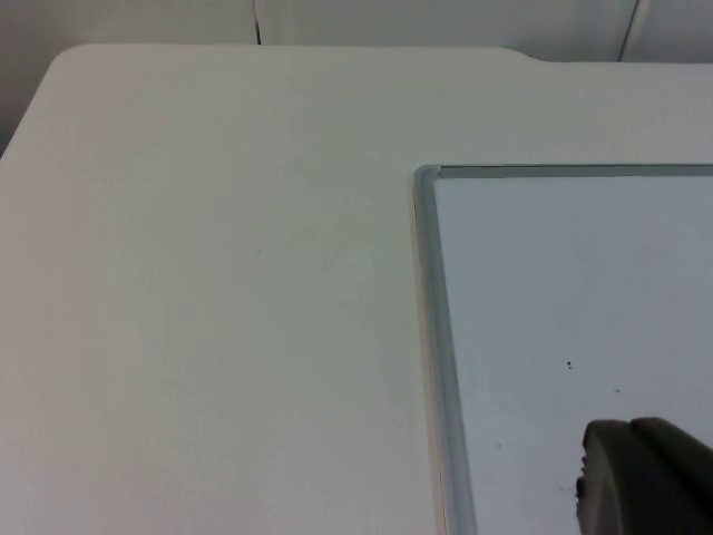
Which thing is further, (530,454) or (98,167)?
(98,167)

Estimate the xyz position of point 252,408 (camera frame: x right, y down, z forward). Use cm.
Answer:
(-7.0, 8.3, 44.0)

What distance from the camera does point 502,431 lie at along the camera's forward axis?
432mm

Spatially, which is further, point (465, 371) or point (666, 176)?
point (666, 176)

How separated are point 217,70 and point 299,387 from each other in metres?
0.40

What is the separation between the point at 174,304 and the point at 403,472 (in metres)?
0.21

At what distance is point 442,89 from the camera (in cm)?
69.1

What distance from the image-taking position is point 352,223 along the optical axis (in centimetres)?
55.7

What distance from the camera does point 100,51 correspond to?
0.72 metres

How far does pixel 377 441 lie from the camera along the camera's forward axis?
0.42 m

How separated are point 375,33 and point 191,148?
0.25m

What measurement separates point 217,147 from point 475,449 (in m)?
0.36

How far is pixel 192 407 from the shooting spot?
43.9 centimetres

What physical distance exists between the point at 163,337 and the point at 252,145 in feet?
0.73

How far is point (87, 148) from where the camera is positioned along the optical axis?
61.4 centimetres

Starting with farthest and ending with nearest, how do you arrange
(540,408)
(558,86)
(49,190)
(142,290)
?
(558,86) > (49,190) > (142,290) > (540,408)

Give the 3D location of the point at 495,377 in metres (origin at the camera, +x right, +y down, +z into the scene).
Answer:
(0.090, 0.065, 0.459)

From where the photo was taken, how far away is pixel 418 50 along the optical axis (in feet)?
2.43

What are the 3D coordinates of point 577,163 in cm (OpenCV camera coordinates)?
(19.3, -10.4, 61.2)

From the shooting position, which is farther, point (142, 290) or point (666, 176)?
point (666, 176)

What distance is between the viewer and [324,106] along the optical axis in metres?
0.67

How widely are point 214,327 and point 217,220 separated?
0.363 feet

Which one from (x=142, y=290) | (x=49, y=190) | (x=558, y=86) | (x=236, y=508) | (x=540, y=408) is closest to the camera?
(x=236, y=508)
